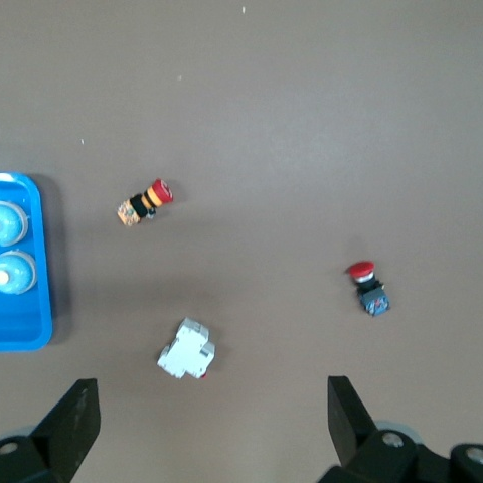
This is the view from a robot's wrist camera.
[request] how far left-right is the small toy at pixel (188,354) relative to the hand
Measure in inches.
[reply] 2.4 inches left
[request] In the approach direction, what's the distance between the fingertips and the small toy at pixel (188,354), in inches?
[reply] 15.8 inches
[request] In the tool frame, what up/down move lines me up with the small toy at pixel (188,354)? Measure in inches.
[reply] 6.1 inches down
